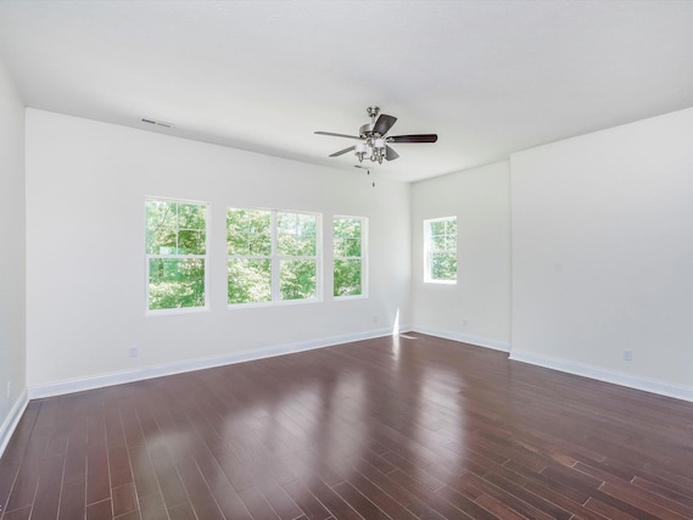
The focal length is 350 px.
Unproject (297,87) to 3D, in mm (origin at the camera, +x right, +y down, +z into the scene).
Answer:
(-435, -1532, 3095)

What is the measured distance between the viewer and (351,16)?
221 centimetres

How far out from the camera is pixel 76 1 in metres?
2.09

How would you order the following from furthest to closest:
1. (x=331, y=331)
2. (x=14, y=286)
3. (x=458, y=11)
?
1. (x=331, y=331)
2. (x=14, y=286)
3. (x=458, y=11)

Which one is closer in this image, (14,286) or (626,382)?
(14,286)

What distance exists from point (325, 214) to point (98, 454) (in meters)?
4.14

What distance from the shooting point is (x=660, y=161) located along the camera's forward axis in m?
3.76

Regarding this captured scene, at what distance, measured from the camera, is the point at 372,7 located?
2.14 meters

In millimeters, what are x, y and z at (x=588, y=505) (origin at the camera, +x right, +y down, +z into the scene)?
(1362, 1385, 1994)

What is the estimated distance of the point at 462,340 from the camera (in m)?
6.03

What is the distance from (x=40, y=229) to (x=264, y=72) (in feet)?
9.23

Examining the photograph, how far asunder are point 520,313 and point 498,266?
0.85 metres

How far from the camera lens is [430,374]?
431 centimetres

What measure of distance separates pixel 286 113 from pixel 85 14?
178 cm

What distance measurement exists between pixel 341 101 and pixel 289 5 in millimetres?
1270

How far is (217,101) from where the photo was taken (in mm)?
3374

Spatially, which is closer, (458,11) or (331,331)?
(458,11)

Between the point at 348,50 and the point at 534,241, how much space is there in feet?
12.0

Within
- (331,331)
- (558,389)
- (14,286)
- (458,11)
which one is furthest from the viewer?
(331,331)

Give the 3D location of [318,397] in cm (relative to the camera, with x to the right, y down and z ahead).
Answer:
(-29, 141, 358)

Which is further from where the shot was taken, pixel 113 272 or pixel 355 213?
pixel 355 213

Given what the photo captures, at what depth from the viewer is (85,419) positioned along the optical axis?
302 cm

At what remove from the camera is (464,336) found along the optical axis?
19.7 ft
